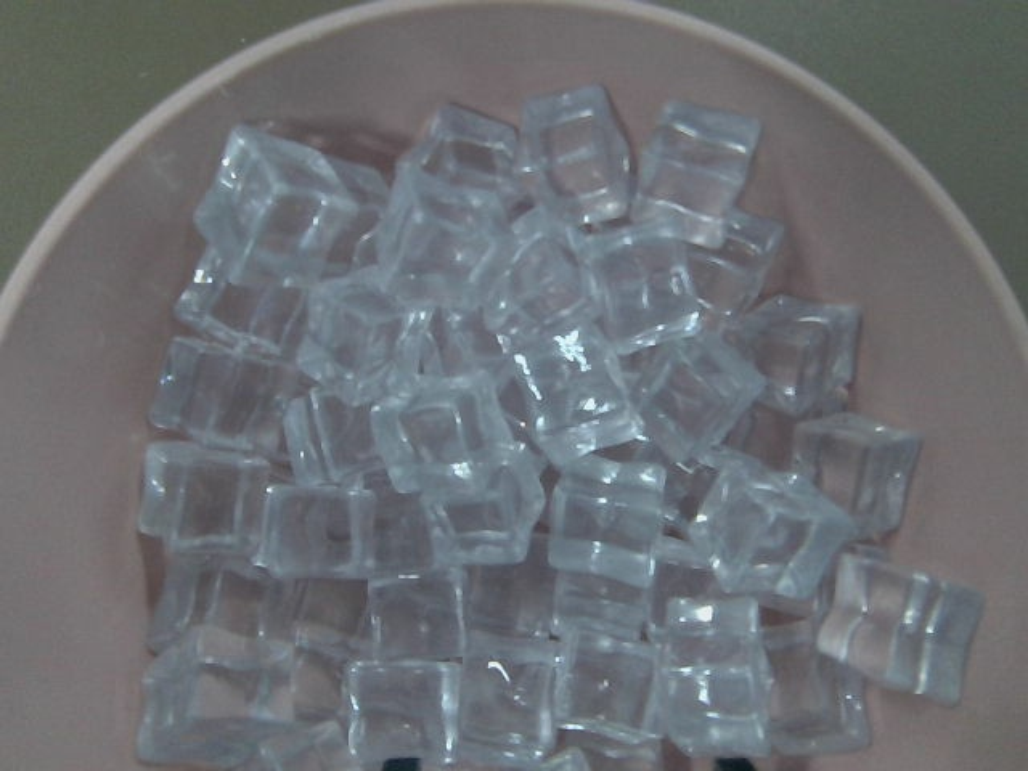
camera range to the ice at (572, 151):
0.16 m.
